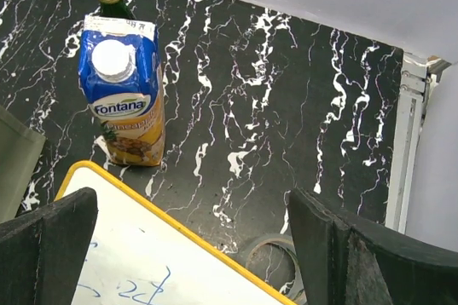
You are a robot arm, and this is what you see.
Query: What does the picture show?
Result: A Fontana juice carton stands on a black marble-patterned surface near a yellow-edged whiteboard, a roll of tape and the dark gripper fingers.
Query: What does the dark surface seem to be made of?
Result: Black marble or a marble-look material
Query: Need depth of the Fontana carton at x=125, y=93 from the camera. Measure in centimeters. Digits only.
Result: 28
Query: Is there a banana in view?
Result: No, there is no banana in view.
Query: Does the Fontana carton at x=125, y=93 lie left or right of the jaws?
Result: left
